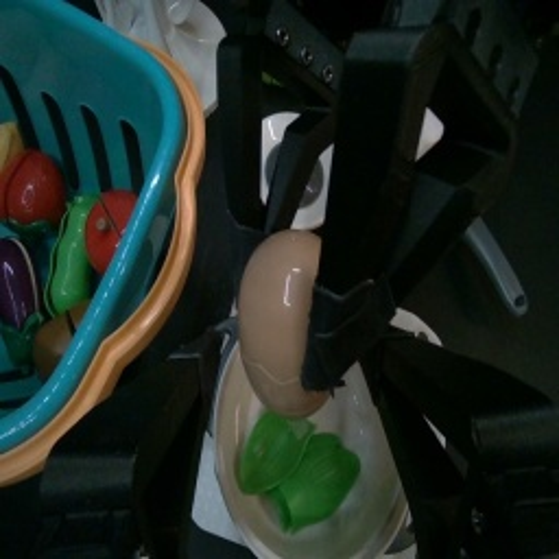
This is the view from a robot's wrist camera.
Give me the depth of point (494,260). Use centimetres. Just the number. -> 31.0
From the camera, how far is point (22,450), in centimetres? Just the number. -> 13.6
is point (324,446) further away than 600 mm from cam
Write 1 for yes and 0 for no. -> 0
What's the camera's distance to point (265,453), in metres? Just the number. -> 0.221
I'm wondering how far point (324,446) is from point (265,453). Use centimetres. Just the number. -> 4.0
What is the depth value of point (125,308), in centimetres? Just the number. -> 16.9
